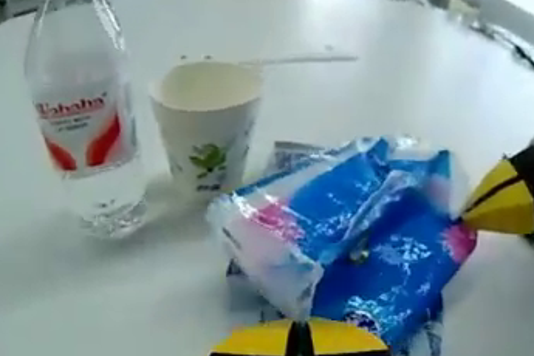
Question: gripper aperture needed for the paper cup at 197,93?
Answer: Close to 5.6 cm.

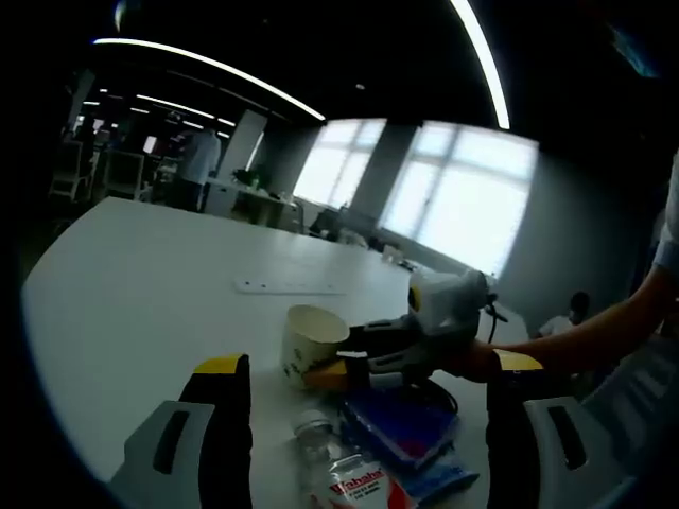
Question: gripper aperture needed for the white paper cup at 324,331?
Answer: Close to 5.1 cm.

